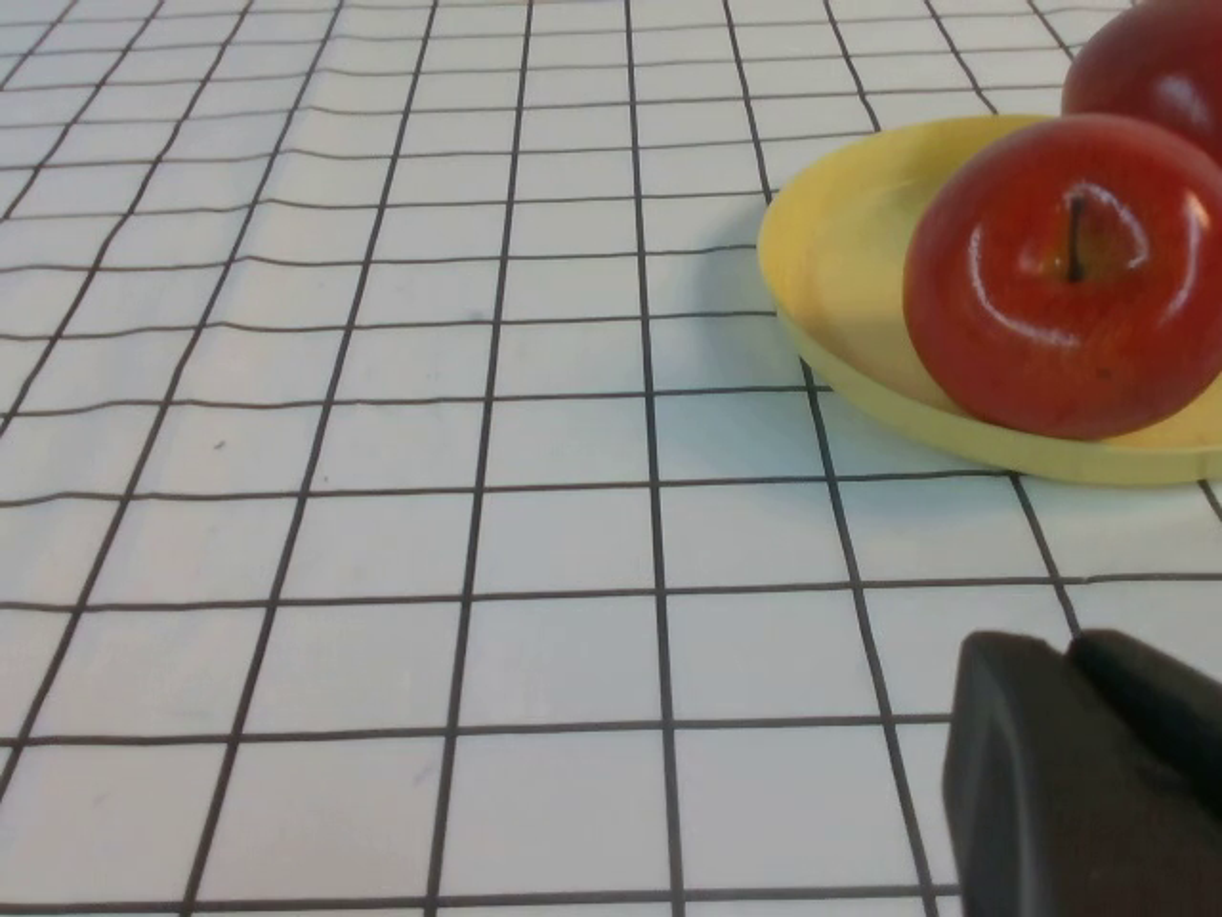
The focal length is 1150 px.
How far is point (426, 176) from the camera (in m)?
0.44
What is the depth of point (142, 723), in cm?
25.9
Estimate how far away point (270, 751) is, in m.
0.25
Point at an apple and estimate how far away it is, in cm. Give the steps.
Location: (1062, 266)
Opposite edges: (1062, 117), (1062, 436)
Apparent span = 436 - 117 = 319 px
Real span ≈ 7.6 cm
Depth = focal length × real span / apparent span = 1150 × 7.6 / 319 = 27.4 cm
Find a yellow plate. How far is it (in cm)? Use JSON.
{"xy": [837, 228], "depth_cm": 39.3}
